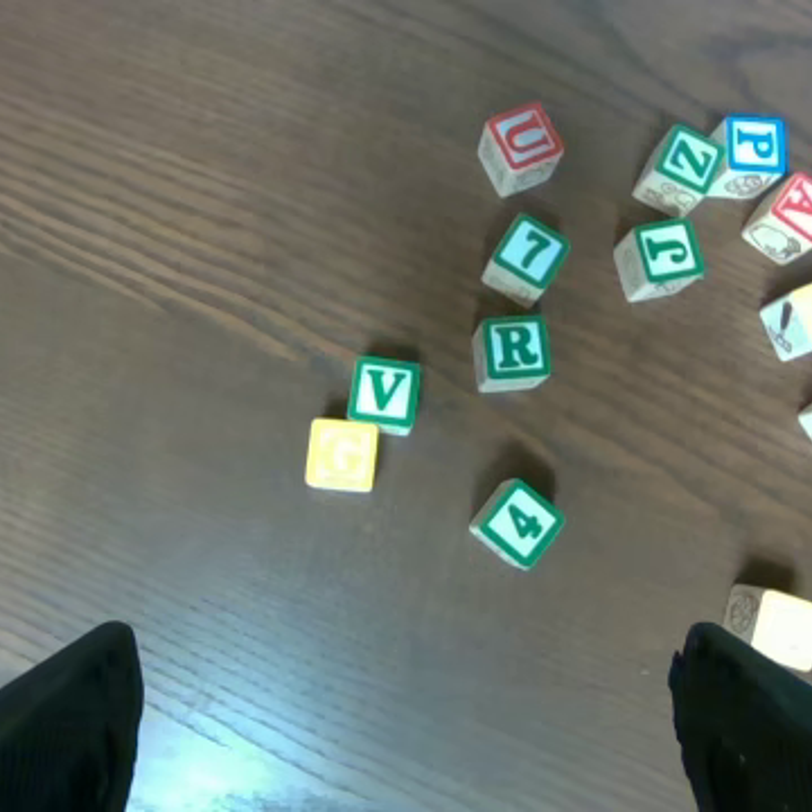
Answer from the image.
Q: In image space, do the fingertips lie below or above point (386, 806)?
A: above
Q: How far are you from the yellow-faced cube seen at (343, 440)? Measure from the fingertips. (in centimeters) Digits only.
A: 23.8
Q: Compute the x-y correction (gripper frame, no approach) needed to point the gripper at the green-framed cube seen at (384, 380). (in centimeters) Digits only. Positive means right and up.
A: (-0.8, -6.5)
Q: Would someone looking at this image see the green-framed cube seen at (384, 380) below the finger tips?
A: no
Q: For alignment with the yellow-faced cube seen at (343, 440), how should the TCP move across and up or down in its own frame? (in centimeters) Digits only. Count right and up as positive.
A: (-2.6, -8.8)
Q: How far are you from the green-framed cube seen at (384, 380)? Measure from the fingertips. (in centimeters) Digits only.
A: 24.6
